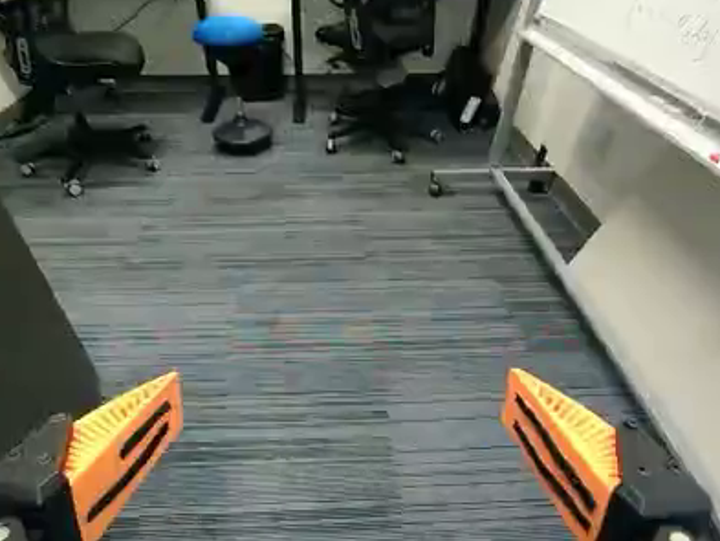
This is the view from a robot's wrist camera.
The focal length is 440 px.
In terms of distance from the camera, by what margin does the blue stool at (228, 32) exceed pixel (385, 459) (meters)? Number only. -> 0.85
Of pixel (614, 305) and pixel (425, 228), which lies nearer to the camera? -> pixel (614, 305)
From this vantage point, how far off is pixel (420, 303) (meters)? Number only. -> 1.49
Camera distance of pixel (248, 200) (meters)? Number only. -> 1.95
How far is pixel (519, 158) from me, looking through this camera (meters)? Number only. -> 2.31
